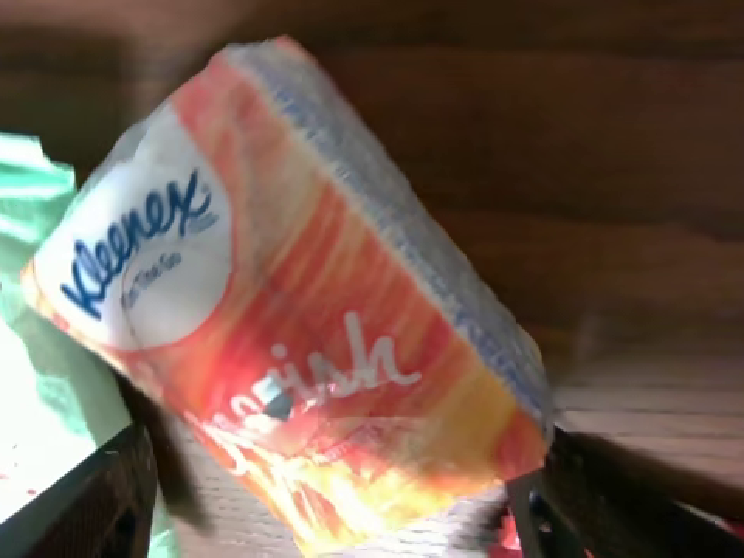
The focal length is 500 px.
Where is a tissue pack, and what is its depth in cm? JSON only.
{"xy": [285, 310], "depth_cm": 6.5}
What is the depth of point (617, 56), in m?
0.07
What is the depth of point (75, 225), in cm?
6.5
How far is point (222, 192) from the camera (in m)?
0.06
